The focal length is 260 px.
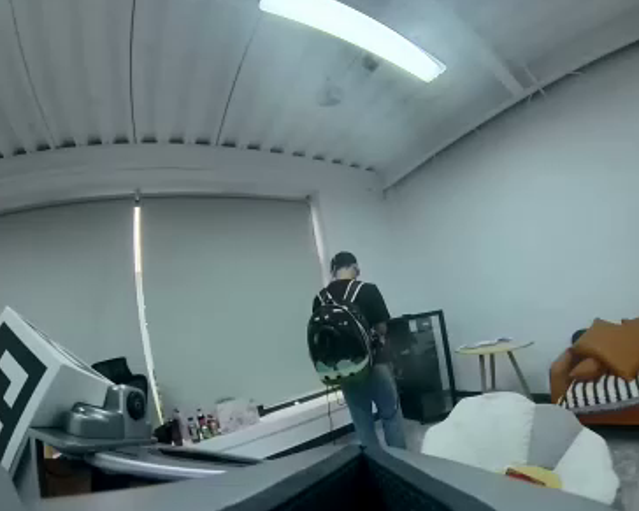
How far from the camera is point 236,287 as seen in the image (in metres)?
2.535

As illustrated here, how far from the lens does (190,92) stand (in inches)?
74.82

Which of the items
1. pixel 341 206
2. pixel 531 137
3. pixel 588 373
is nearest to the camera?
pixel 588 373

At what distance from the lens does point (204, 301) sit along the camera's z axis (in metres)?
2.368

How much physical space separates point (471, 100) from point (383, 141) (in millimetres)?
1007

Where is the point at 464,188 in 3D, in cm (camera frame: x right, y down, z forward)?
(148.5, -75.8, 254.7)

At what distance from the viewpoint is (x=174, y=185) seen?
2416 millimetres

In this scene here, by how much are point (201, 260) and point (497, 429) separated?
263.9cm

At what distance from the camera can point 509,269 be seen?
207.4 centimetres

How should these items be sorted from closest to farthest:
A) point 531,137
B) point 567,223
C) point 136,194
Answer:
1. point 567,223
2. point 531,137
3. point 136,194

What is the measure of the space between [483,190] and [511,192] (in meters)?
0.301

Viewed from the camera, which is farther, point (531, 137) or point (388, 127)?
point (388, 127)

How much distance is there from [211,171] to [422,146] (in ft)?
7.322

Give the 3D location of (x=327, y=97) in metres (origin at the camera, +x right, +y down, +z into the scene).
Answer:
(0.027, -1.085, 1.754)

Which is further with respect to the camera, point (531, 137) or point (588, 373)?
point (531, 137)

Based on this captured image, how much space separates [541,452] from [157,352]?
2.776 m

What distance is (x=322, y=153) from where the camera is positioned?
2988 millimetres

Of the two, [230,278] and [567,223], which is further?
[230,278]

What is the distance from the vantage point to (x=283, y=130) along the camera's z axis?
8.411 ft

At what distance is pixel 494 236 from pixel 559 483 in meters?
2.171

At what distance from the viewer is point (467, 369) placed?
2.354 meters

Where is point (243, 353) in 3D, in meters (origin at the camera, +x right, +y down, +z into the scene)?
(-0.737, 0.891, 2.347)

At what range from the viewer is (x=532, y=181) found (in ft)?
6.294
